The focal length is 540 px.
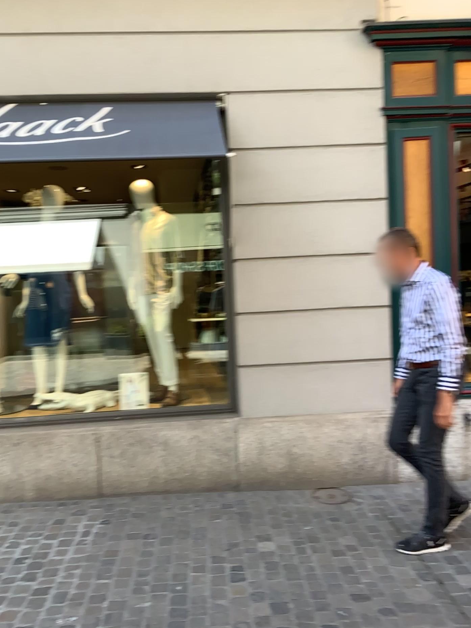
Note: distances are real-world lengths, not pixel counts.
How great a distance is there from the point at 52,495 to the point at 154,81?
3121 millimetres

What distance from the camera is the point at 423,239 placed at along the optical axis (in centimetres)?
415

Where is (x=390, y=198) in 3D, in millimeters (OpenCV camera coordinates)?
(1178, -880, 4144)

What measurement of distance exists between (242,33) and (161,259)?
1818 millimetres

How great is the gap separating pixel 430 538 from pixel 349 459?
105cm

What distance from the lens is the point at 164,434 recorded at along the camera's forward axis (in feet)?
13.4

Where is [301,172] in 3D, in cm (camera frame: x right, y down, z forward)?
(49, -105, 406)

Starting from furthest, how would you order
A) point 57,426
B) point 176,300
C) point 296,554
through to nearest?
point 176,300 → point 57,426 → point 296,554

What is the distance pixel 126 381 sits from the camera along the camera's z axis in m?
4.46

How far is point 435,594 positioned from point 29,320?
3492mm

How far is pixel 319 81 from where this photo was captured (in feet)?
13.3

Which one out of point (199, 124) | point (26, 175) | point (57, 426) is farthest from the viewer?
point (26, 175)

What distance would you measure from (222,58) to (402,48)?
52.9 inches

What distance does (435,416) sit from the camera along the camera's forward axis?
3.03 m

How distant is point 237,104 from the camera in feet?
13.2

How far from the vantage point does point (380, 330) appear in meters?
4.18

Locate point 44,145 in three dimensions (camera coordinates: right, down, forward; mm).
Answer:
(-1203, -1066, 3428)

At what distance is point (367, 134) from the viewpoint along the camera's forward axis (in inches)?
161

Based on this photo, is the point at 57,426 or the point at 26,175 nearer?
the point at 57,426

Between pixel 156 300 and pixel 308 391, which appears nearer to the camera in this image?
pixel 308 391

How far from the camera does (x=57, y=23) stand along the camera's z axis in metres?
3.87

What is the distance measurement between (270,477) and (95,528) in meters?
1.34

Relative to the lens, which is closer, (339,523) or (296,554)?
(296,554)
